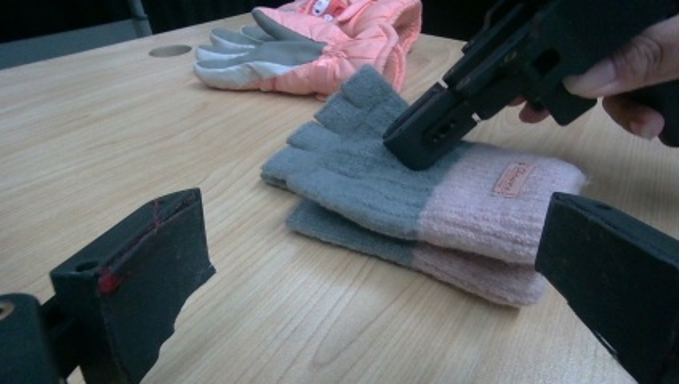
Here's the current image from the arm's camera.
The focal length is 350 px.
Pixel <602, 148> lies at roughly 243 millimeters from the camera.
Out of pixel <649, 205> and pixel <176, 304>, closest to the camera is pixel <176, 304>.
Measured from the camera, pixel <156, 306> is 71 millimeters away.
From pixel <176, 304> to pixel <649, 205> it is 244 millimeters.
In this image, the depth of pixel <16, 101> is roughly 309 millimeters.
Seen from the camera, pixel <329, 61> lies at a depth of 282 millimeters.
The depth of pixel <478, 220> is 139 millimeters.
